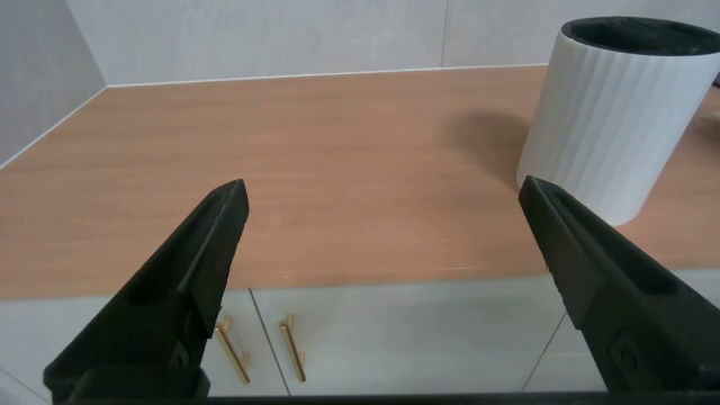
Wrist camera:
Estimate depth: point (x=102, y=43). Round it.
I'd say 78 centimetres.

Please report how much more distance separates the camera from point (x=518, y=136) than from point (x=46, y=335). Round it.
Roughly 17 centimetres farther from the camera.

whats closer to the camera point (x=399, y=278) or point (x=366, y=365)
Point (x=399, y=278) is closest.

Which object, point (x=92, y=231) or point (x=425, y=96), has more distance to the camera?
Point (x=425, y=96) is further away.

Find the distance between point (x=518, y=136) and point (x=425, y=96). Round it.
22 centimetres or so.

